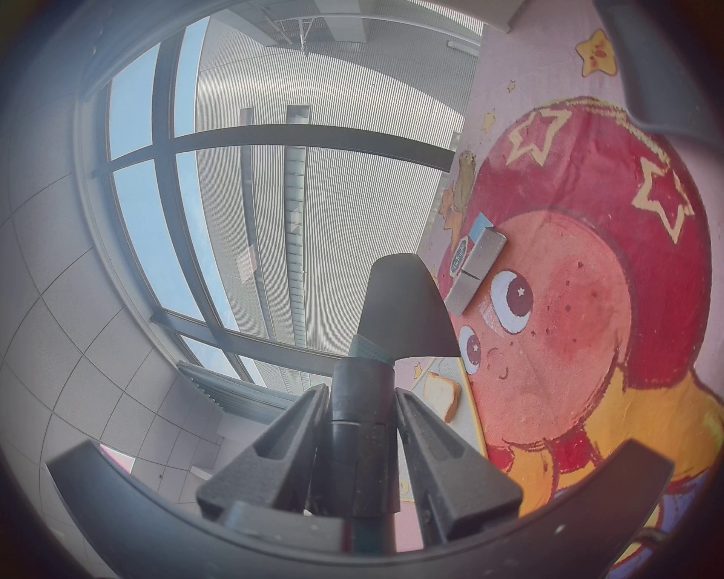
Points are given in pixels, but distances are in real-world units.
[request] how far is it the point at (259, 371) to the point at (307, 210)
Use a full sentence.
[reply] Between the point at (259, 371) and the point at (307, 210), the distance is 190cm.
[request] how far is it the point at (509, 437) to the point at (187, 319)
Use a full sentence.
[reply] Between the point at (509, 437) and the point at (187, 319), the distance is 231cm.
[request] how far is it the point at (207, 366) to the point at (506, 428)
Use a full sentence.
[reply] Between the point at (207, 366) and the point at (506, 428), the distance is 302cm.
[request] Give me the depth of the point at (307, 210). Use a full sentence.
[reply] Measured from the camera, the point at (307, 210) is 88cm away.
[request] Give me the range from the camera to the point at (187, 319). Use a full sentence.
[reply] In this image, the depth of the point at (187, 319) is roughly 152cm.
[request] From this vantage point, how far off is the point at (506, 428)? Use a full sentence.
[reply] In camera coordinates, the point at (506, 428) has a depth of 12cm.
